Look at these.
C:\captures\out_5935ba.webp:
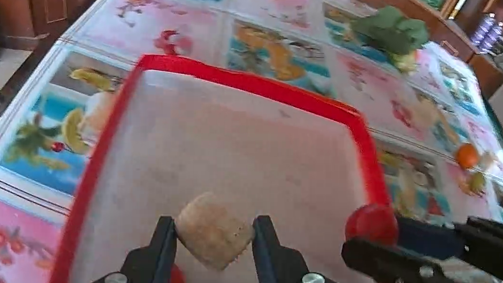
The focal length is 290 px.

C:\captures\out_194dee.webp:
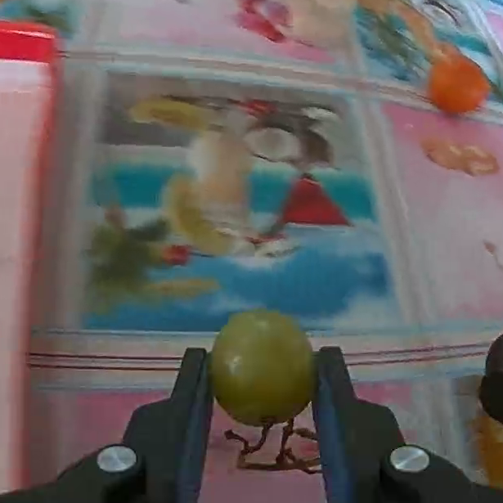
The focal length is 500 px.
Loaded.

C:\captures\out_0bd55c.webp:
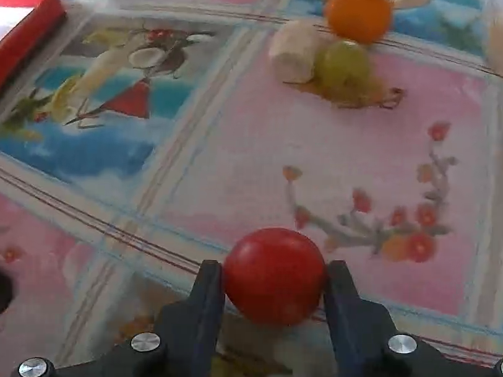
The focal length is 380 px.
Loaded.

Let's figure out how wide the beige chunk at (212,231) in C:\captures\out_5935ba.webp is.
Approx. 30 millimetres

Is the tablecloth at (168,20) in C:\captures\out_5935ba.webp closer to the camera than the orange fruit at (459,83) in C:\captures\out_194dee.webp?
No

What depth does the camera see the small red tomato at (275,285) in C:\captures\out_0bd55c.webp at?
Approx. 106 millimetres

